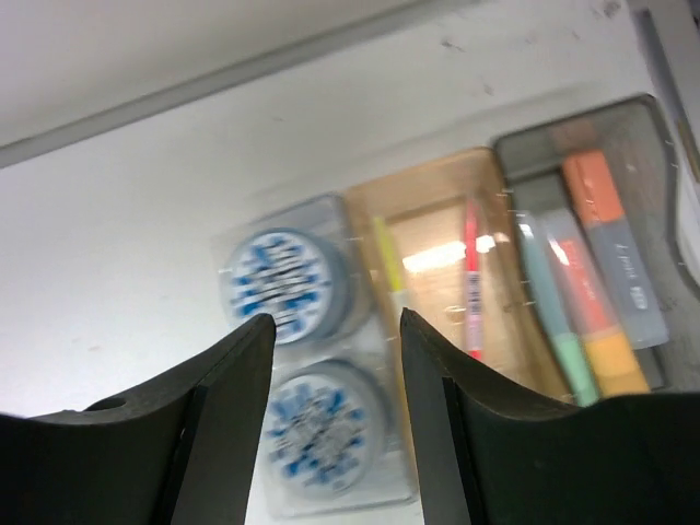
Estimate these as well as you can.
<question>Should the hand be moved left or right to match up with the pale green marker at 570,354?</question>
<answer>right</answer>
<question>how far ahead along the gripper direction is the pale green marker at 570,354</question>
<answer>approx. 0.032 metres</answer>
